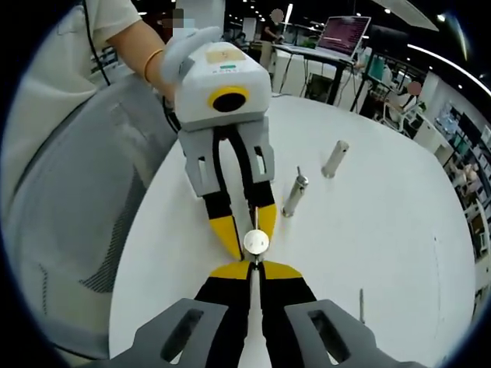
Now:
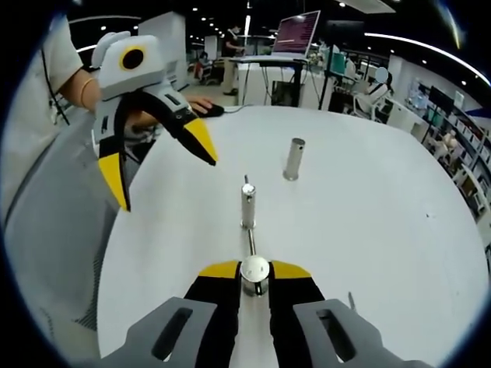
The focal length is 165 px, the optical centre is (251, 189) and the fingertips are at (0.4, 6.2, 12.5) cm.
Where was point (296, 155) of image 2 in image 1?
[338, 155]
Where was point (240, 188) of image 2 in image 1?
[293, 177]
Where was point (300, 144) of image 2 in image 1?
[345, 147]
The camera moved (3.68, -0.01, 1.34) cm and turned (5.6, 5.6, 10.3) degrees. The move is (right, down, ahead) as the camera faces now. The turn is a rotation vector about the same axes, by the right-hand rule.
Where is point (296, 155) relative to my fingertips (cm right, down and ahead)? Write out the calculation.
Match in image 1: (338, 155)
Lens distortion: too large to triangulate
Depth by eye ≈ 21.9 cm
Right of the camera ≈ 6.2 cm
Down from the camera ≈ -4.7 cm
Offset = (right, down, depth) - fingertips = (6.2, -4.7, 21.9) - (0.4, 6.2, 12.5) = (5.8, -10.9, 9.4) cm
Is that point where the fingertips would close? no
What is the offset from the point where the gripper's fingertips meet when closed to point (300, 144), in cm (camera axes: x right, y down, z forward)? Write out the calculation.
Match in image 1: (345, 147)
Lens distortion: too large to triangulate
Depth by eye ≈ 20.8 cm
Right of the camera ≈ 6.6 cm
Down from the camera ≈ -6.0 cm
Offset = (right, down, depth) - fingertips = (6.6, -6.0, 20.8) - (0.4, 6.2, 12.5) = (6.2, -12.2, 8.3) cm
Is that point where the fingertips would close? no
